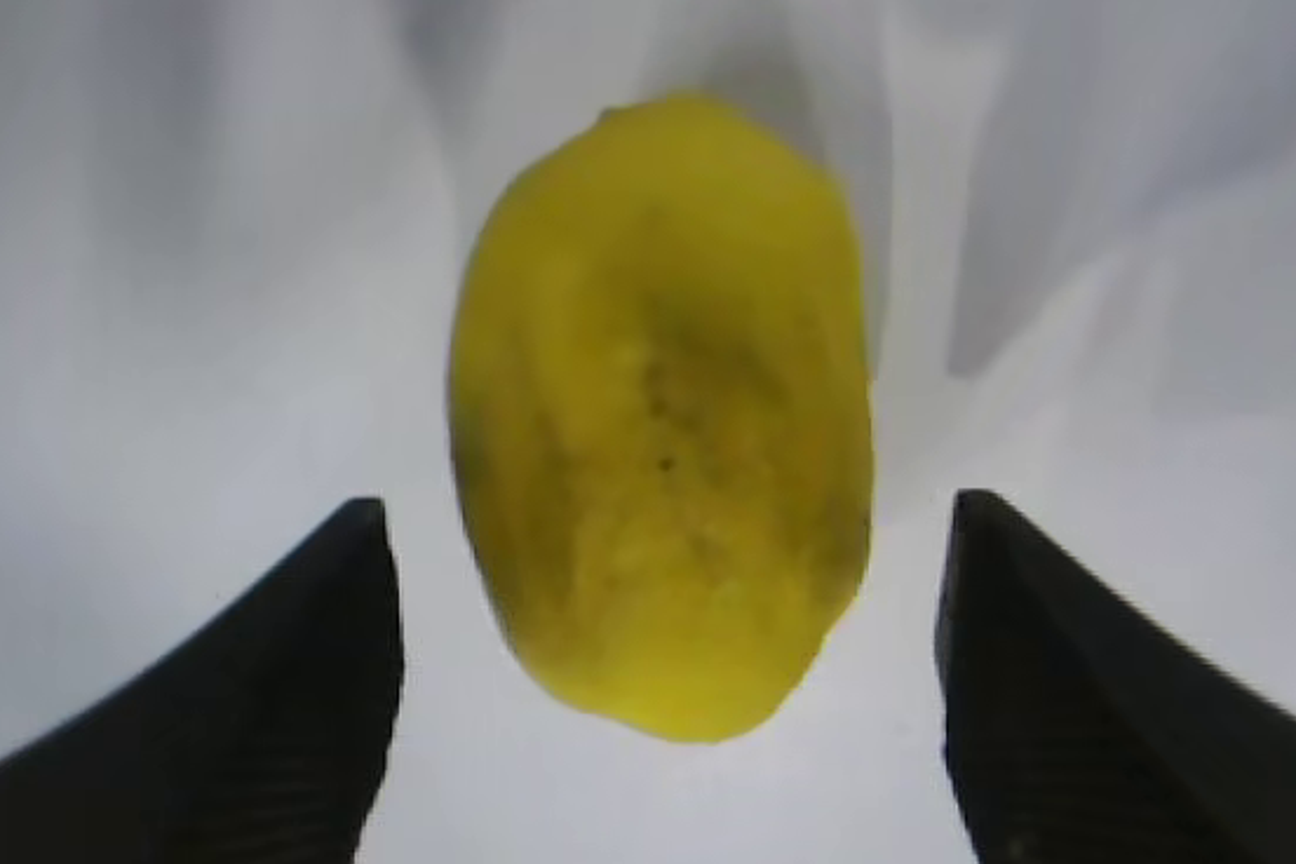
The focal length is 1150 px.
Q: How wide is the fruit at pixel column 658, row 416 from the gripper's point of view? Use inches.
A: 1.7 in
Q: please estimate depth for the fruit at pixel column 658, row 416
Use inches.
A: 4.3 in
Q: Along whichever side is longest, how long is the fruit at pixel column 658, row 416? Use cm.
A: 6.9 cm
